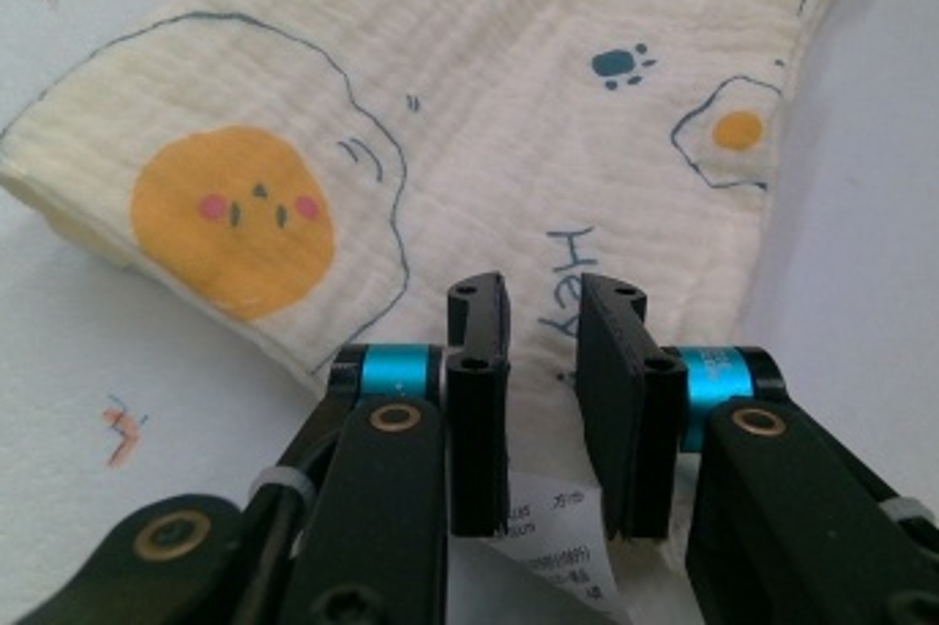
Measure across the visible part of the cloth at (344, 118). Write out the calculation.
Physical size ≈ 13.9 cm
Edge pixels: (105, 46), (756, 243)
Size in the image = sqrt((756 - 105)^2 + (243 - 46)^2) = 680 px
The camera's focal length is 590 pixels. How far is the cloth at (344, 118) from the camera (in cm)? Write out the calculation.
Distance = focal length * physical size / size in the image = 590 * 13.9 / 680 = 12.1 cm
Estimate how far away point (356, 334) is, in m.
0.103
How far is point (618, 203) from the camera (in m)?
0.127
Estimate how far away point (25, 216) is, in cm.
13.0
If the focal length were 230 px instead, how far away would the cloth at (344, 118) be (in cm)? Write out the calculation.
Distance = focal length * physical size / size in the image = 230 * 13.9 / 680 = 4.7 cm
